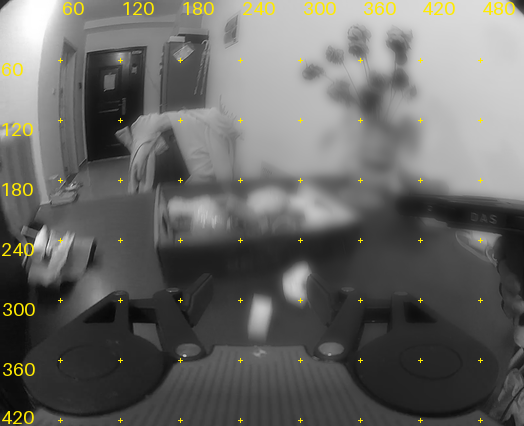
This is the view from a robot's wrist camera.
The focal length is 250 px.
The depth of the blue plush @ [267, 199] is 49.2cm.
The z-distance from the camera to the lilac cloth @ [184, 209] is 43.5cm.
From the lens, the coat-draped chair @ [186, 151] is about 108.8cm away.
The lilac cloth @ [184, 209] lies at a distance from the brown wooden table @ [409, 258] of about 44.5cm.
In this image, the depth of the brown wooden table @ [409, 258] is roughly 41.4cm.
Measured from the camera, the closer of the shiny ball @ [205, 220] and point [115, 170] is the shiny ball @ [205, 220].
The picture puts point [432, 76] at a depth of 55.1cm.
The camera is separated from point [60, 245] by 30.8cm.
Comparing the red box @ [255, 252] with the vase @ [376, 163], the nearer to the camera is the red box.
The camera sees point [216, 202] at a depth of 46.6cm.
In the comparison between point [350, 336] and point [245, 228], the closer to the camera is point [350, 336].
